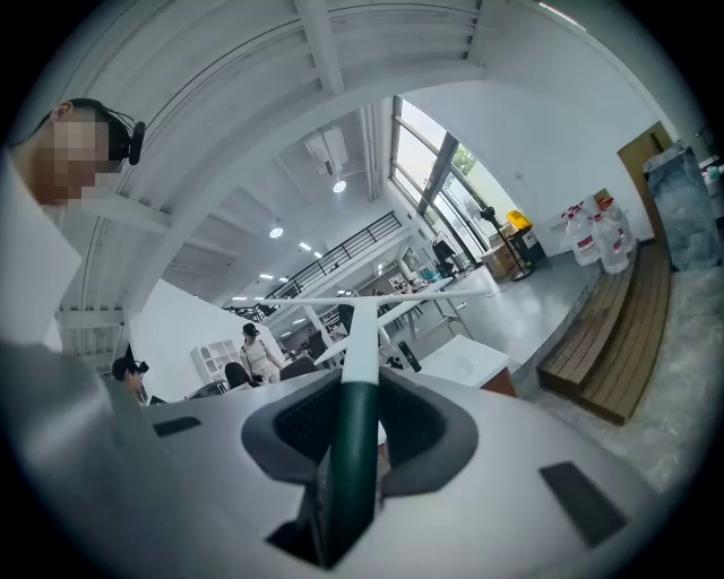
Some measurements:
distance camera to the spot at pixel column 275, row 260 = 642 cm
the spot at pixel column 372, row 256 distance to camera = 653 cm
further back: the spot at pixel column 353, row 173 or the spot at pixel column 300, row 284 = the spot at pixel column 300, row 284
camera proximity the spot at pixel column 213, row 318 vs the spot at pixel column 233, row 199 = the spot at pixel column 213, row 318
